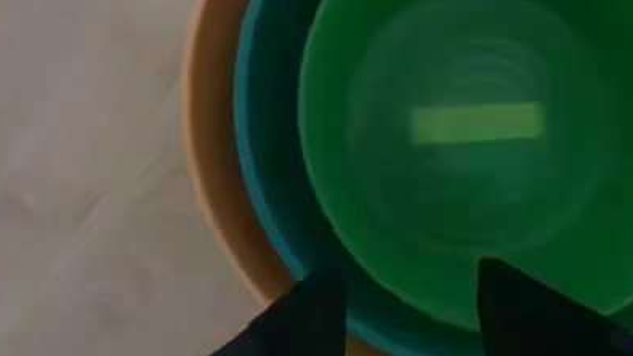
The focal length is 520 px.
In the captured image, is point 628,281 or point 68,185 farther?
point 68,185

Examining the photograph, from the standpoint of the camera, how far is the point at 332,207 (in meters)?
0.140

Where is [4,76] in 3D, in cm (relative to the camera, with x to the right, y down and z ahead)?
(-14.1, -4.6, 25.2)

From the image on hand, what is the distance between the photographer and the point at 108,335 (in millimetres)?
249

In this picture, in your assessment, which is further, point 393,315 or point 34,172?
point 34,172

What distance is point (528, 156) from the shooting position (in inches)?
6.86

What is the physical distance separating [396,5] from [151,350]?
7.45 inches

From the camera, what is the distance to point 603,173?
0.543ft

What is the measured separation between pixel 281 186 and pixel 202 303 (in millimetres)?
131

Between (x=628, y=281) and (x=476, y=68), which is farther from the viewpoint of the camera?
(x=476, y=68)

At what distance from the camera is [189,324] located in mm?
248

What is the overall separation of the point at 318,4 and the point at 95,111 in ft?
0.495

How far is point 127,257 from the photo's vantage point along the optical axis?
0.249 m

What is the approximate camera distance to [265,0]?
134mm

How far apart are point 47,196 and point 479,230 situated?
19.5cm

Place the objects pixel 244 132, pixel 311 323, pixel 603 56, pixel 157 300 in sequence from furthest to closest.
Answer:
pixel 157 300, pixel 603 56, pixel 244 132, pixel 311 323

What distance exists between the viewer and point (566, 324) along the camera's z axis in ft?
0.231

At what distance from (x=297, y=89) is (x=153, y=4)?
14.4cm

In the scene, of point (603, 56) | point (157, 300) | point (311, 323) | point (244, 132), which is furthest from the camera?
point (157, 300)

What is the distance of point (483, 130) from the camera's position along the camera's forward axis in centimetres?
17.6

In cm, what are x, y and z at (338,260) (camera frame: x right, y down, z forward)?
(0.6, 2.3, 14.1)

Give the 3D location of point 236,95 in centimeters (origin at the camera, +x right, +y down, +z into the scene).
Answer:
(-2.0, -2.1, 13.4)

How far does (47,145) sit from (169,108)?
2.26 inches
